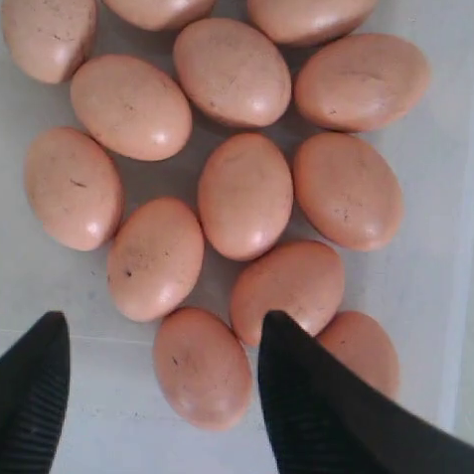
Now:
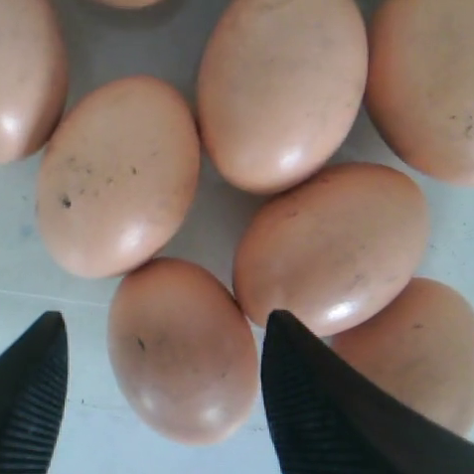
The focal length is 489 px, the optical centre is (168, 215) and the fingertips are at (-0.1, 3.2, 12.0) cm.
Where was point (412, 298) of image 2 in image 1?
[338, 324]
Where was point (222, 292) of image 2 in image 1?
[223, 326]
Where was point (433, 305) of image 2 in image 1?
[352, 327]
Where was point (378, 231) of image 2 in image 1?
[309, 279]
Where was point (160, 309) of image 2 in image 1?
[185, 337]
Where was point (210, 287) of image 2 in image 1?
[215, 323]
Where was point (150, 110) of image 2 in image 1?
[172, 218]
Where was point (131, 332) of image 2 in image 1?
[168, 354]
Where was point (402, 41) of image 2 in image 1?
[308, 170]
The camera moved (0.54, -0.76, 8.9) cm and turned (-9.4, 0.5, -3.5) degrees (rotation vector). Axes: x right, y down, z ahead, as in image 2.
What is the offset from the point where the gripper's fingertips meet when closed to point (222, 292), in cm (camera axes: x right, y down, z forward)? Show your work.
Same point in image 1: (223, 326)
Lens distortion: small
With the camera's turn undone = (223, 326) rotated by (9.4, -0.5, 3.5) degrees = (213, 247)
Shift in y = 247 - 292 = -45 px
Pixels from centre = 247 - 215 = 32 px
Depth = (focal length · move down - pixels from centre · move ahead) / shift = (489 · (-0.76) - 32 · 8.9) / (-45) = (-371.64 - 284.8) / (-45) = -656.44 / (-45) = 14.6 cm
Right of the camera = (x - centre x) · depth / focal length = (222 - 168) · 14.6 / 489 = 1.6 cm
Down from the camera = (y - centre y) · depth / focal length = (292 - 215) · 14.6 / 489 = 2.3 cm
From the fingertips = (right, down, depth) - fingertips = (1.6, 2.3, 14.6) - (-0.1, 3.2, 12.0) = (1.7, -0.9, 2.6) cm
Would closing now pinch that exact spot? no
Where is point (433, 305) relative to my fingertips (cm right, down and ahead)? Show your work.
Same point in image 1: (352, 327)
Lens distortion: small
With the camera's turn undone = (352, 327) rotated by (9.4, -0.5, 3.5) degrees = (338, 255)
Shift in x = 338 - 433 = -95 px
Pixels from centre = 338 - 168 = 170 px
Depth = (focal length · move right - pixels from centre · move ahead) / shift = (489 · 0.54 - 170 · 8.9) / (-95) = (264.06 - 1513) / (-95) = -1248.94 / (-95) = 13.1 cm
Right of the camera = (x - centre x) · depth / focal length = (433 - 168) · 13.1 / 489 = 7.1 cm
Down from the camera = (y - centre y) · depth / focal length = (305 - 215) · 13.1 / 489 = 2.4 cm
From the fingertips = (right, down, depth) - fingertips = (7.1, 2.4, 13.1) - (-0.1, 3.2, 12.0) = (7.2, -0.8, 1.1) cm
Would closing now pinch that exact spot? no
